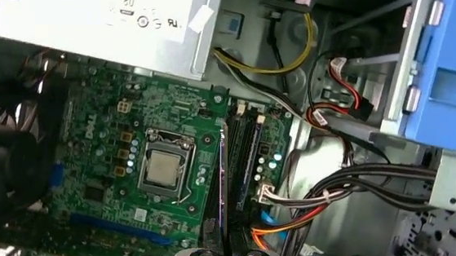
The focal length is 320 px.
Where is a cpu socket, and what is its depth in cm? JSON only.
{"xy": [169, 151], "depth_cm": 33.0}
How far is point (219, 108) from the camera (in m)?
0.331
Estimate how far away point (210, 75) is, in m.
0.339
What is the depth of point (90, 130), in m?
0.337
